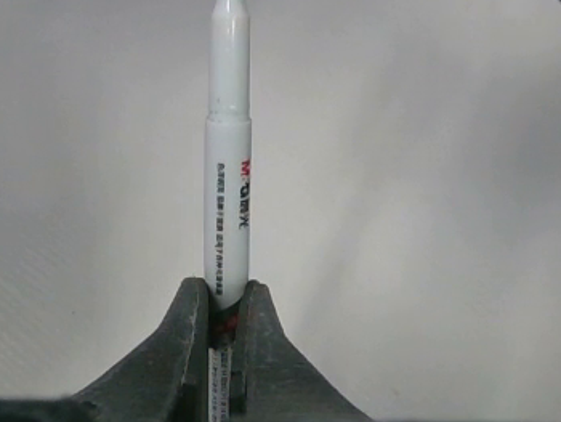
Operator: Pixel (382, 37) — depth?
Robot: Approximately 37.6 cm
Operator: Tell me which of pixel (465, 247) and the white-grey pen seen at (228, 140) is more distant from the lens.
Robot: Pixel (465, 247)
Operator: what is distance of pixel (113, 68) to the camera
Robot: Approximately 31.3 cm
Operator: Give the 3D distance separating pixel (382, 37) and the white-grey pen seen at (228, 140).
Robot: Approximately 27.7 cm
